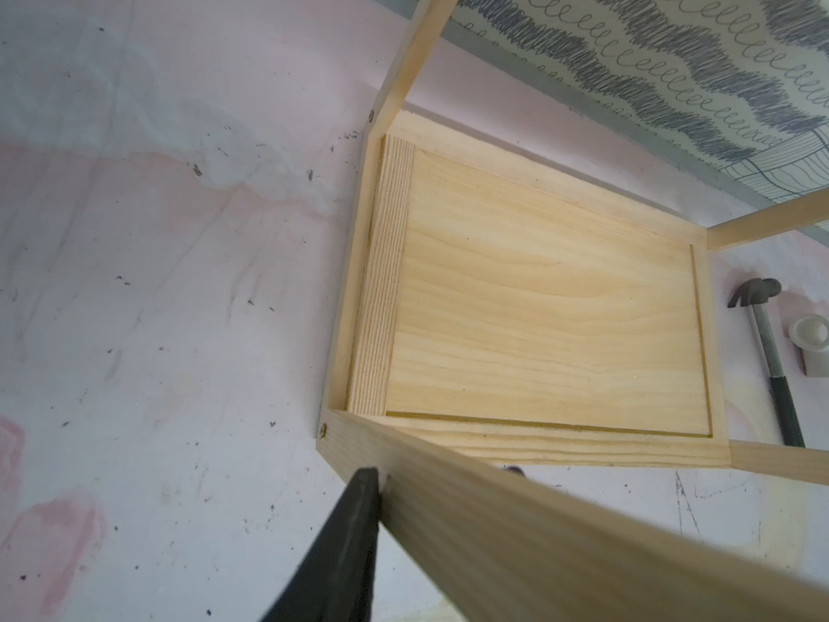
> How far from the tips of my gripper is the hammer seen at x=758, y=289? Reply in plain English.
40.8 cm away.
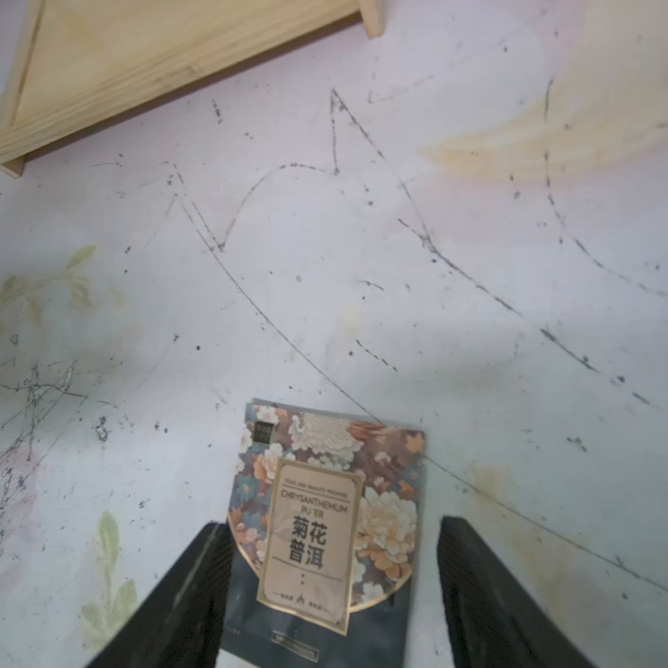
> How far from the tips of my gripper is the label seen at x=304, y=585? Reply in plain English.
6.5 cm away.
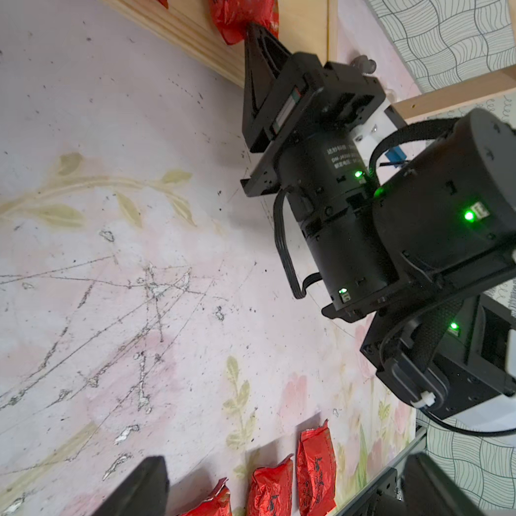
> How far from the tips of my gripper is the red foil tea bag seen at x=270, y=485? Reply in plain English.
25.8 cm away.
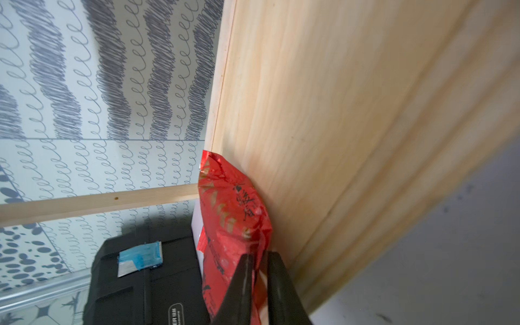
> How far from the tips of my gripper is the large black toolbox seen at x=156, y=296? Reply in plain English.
32.9 cm away.
